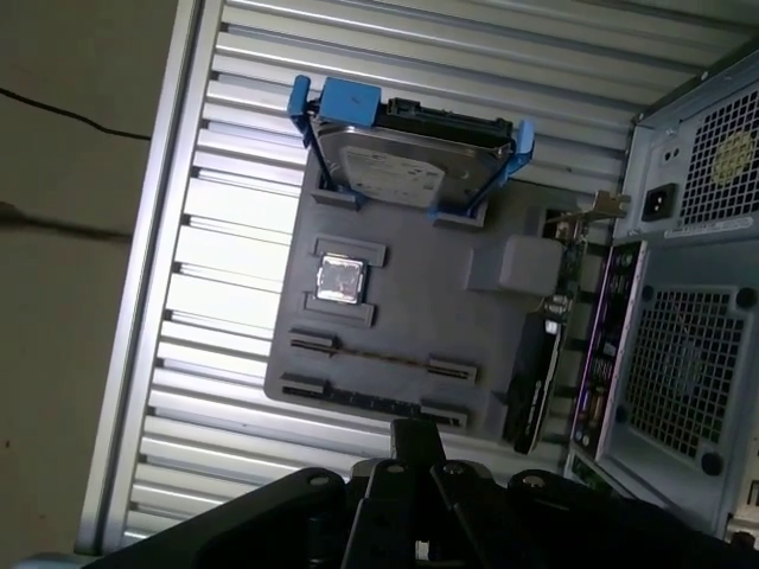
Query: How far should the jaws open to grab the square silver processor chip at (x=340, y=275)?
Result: About 3.6 centimeters.
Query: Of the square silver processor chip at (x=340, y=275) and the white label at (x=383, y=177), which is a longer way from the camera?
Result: The square silver processor chip.
